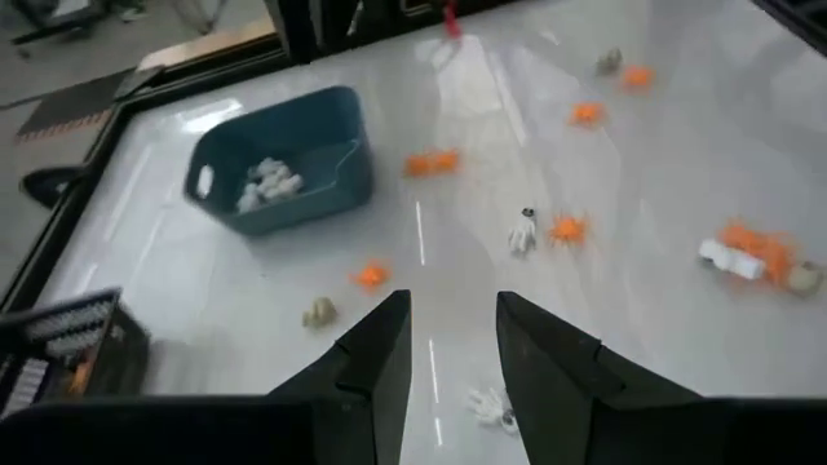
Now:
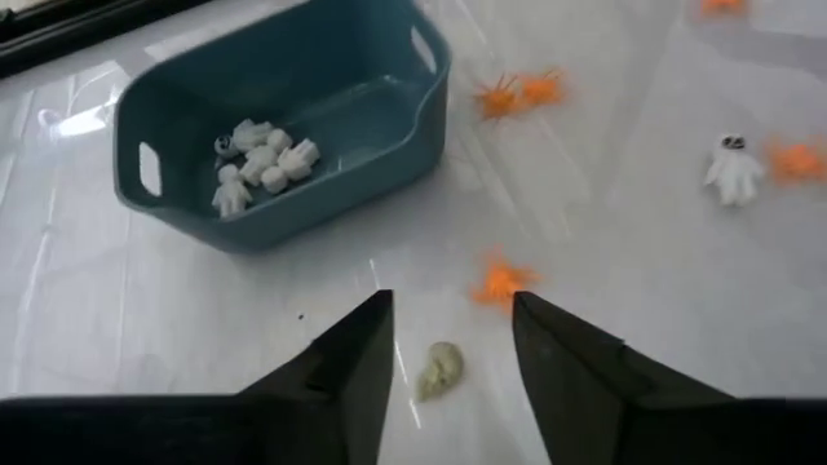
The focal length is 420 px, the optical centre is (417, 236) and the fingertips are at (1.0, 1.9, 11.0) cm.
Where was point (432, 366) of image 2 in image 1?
[312, 308]
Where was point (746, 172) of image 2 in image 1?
[525, 231]
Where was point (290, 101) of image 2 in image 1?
[300, 148]
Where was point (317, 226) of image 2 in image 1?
[288, 227]
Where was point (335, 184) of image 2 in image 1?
[293, 203]
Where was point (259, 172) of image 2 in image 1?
[266, 190]
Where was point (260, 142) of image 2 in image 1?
[273, 172]
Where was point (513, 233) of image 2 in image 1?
[391, 248]
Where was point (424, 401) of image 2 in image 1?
[305, 326]
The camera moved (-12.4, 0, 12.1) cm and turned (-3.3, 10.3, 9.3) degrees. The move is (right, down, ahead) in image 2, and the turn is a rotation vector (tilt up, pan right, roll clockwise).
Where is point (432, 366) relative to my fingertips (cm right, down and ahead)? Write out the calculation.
Match in image 1: (312, 308)
Lens distortion: small
With the camera's turn undone = (312, 308) rotated by (3.3, -10.3, -9.3) degrees = (241, 310)
Parallax in x = 241 − 432 = -191 px
Pixels from centre = 241 − 417 = -176 px
Depth = (focal length × move right − pixels from centre × move ahead) / parallax = (420 × (-12.4) − (-176) × 12.1) / (-191) = (-5208 − (-2129.6)) / (-191) = -3078.4 / (-191) = 16.1 cm
Right of the camera = (x − centre x) × depth / focal length = (432 − 417) × 16.1 / 420 = 0.6 cm
Down from the camera = (y − centre y) × depth / focal length = (366 − 236) × 16.1 / 420 = 5.0 cm
From the fingertips = (right, down, depth) − fingertips = (0.6, 5.0, 16.1) − (1.0, 1.9, 11.0) = (-0.4, 3.1, 5.1) cm
Between the fingers? no
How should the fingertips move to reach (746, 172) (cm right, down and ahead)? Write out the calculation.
Match in image 1: (525, 231)
Lens distortion: small
With the camera's turn undone = (525, 231) rotated by (3.3, -10.3, -9.3) degrees = (444, 196)
Parallax in x = 444 − 746 = -302 px
Pixels from centre = 444 − 417 = 27 px
Depth = (focal length × move right − pixels from centre × move ahead) / parallax = (420 × (-12.4) − 27 × 12.1) / (-302) = (-5208 − 326.7) / (-302) = -5534.7 / (-302) = 18.3 cm
Right of the camera ≈ 14.5 cm
Down from the camera ≈ -2.8 cm
From the fingertips = (right, down, depth) − fingertips = (14.5, -2.8, 18.3) − (1.0, 1.9, 11.0) = (13.5, -4.7, 7.3) cm
Between the fingers? no
